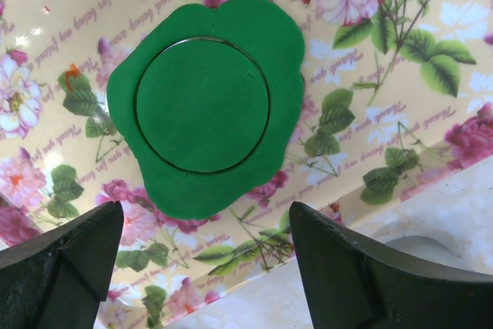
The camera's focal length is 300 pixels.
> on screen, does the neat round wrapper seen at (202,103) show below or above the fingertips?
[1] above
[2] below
1
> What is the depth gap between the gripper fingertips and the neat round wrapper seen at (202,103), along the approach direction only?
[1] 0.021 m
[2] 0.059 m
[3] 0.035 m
3
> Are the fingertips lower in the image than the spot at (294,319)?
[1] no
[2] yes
1
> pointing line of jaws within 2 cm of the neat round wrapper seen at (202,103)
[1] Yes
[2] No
2
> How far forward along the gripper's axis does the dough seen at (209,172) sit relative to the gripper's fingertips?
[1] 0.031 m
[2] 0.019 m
2
